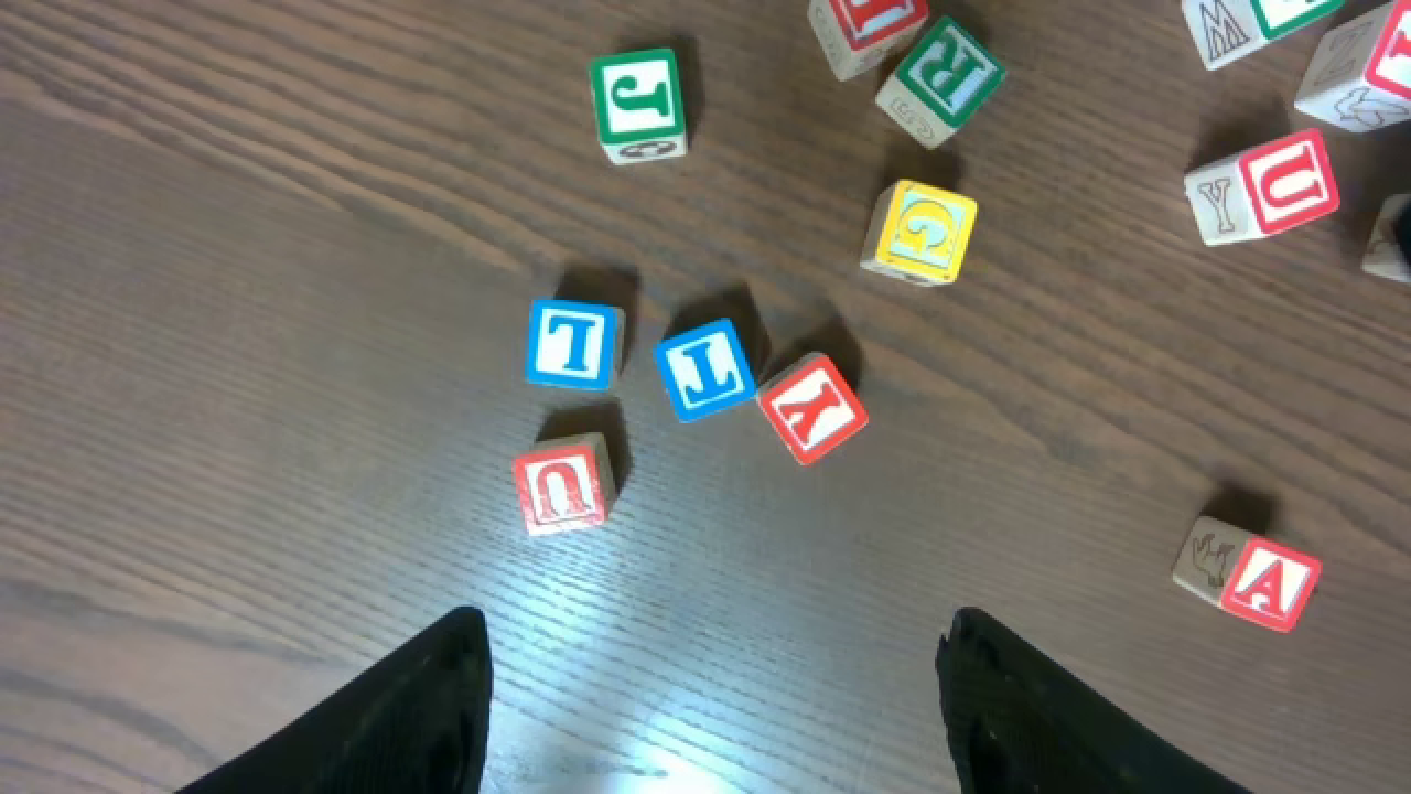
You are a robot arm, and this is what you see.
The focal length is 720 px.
Input: To help someone find the block at pixel (x=640, y=106), should I tell them to look right of the yellow cube at pixel (x=922, y=217) in the image?
Output: no
Input: Using top-left origin pixel coordinates, which of the yellow cube at pixel (x=922, y=217) or the red-faced cube at pixel (x=816, y=411) has the minimum vertical coordinate?
Output: the yellow cube
Input: Name the side of the block at pixel (x=640, y=106) where the yellow cube at pixel (x=922, y=217) isn't, right or left.
Output: left
